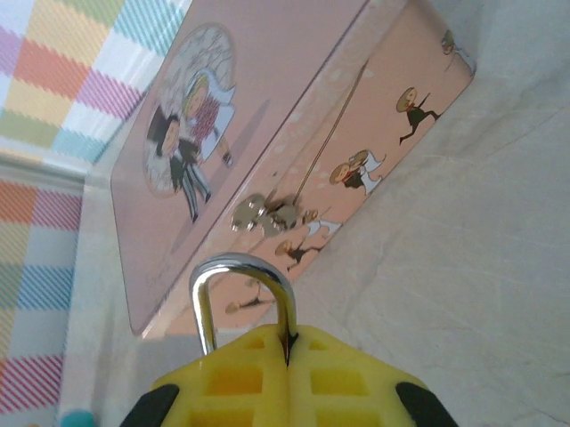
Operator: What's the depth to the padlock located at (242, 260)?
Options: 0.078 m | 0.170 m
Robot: 0.078 m
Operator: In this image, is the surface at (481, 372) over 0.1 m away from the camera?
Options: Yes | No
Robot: Yes
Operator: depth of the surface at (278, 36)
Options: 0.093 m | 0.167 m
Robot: 0.167 m
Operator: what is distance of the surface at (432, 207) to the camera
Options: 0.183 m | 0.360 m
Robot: 0.183 m
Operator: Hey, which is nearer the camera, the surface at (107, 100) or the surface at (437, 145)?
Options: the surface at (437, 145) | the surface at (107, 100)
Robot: the surface at (437, 145)
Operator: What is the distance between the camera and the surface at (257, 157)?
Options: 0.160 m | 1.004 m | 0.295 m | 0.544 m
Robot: 0.160 m
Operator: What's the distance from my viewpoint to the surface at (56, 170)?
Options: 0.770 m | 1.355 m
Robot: 0.770 m
